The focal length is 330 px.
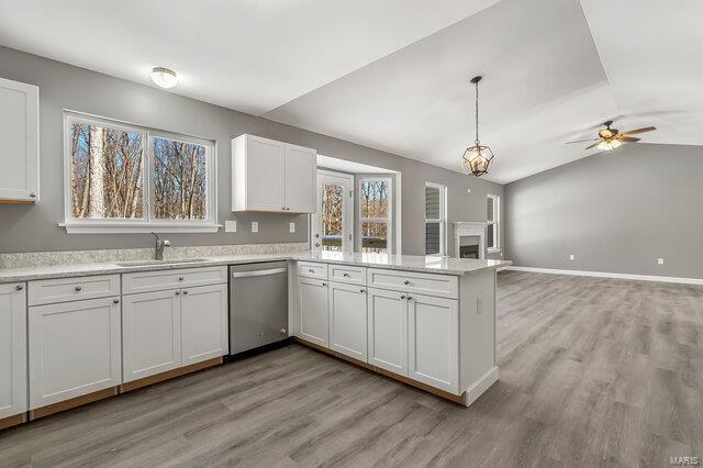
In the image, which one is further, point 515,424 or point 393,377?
point 393,377

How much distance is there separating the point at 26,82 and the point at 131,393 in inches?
93.9

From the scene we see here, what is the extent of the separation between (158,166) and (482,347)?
322 cm

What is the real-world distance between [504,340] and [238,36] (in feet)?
12.1

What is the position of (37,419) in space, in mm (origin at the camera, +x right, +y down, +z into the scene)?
(-1962, 1158, 2088)

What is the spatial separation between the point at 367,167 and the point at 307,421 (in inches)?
152

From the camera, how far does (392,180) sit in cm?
572

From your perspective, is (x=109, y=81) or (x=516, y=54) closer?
(x=109, y=81)

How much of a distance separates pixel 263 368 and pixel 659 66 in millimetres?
5281

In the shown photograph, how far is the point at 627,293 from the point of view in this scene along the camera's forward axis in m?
5.99

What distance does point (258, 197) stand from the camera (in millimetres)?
3422

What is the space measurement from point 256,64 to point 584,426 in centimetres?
342

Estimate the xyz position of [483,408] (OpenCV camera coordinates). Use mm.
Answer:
(872, 1147, 2199)

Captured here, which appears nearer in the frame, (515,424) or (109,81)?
(515,424)

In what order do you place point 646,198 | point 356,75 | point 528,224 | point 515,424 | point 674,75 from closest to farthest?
point 515,424 → point 356,75 → point 674,75 → point 646,198 → point 528,224

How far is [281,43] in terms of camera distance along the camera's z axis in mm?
2461

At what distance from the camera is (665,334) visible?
146 inches

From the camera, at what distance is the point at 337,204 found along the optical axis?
532cm

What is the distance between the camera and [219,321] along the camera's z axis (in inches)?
112

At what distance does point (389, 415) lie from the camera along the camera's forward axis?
2113 millimetres

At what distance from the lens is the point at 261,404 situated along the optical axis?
7.38ft

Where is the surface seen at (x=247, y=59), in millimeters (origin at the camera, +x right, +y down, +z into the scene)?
(-827, -1387, 2658)

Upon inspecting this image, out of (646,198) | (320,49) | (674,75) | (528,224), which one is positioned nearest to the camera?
(320,49)
